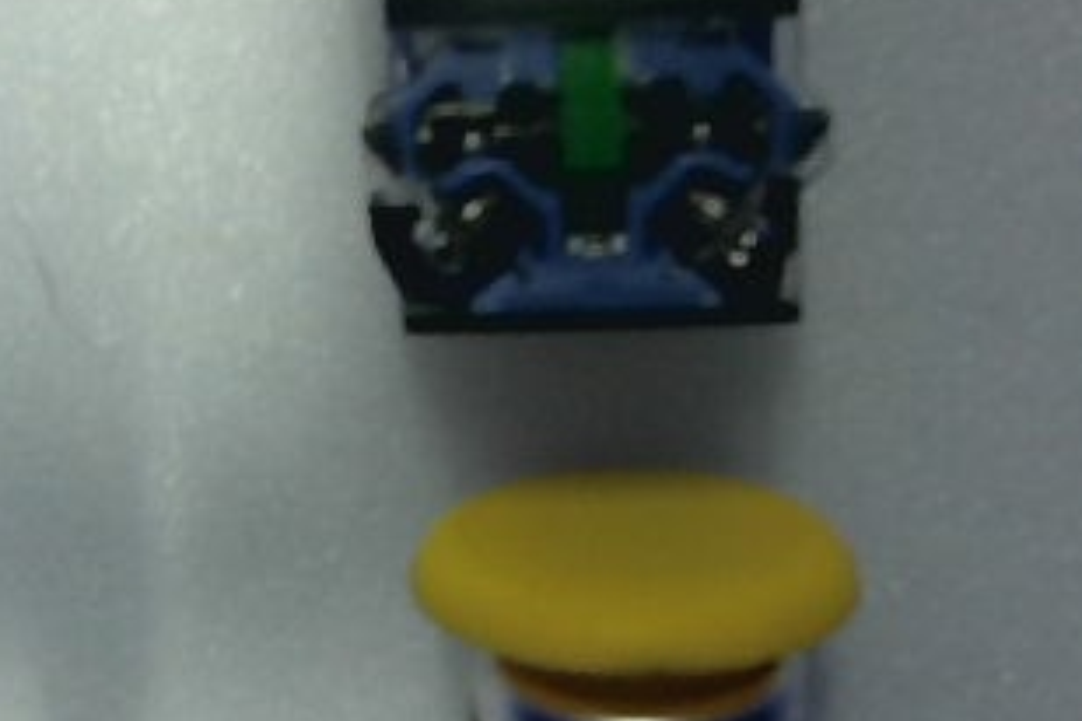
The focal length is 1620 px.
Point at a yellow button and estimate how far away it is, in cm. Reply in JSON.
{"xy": [604, 572], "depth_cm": 14.1}
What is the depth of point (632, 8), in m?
0.13
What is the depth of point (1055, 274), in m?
0.16
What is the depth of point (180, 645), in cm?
16.6
